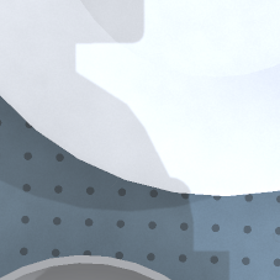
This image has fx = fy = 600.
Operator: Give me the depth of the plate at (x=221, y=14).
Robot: The distance between the lens and the plate at (x=221, y=14) is 27.4 centimetres.
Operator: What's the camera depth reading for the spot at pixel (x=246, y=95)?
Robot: Along the camera's viewing axis, the spot at pixel (x=246, y=95) is 26.9 centimetres out.
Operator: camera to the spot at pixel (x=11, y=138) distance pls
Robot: In this image, the depth of the spot at pixel (x=11, y=138) is roughly 27.2 centimetres.
